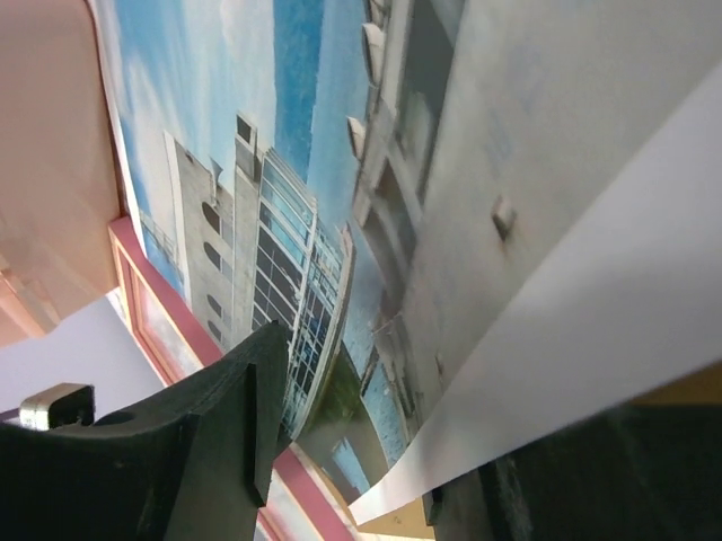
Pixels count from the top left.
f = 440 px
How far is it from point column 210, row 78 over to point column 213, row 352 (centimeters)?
roughly 26.4cm
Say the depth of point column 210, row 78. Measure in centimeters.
roughly 17.9cm
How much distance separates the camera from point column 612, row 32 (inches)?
roughly 2.9in
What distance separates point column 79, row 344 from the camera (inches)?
roughly 35.2in
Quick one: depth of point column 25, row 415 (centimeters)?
roughly 31.2cm
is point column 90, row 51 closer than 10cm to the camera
no
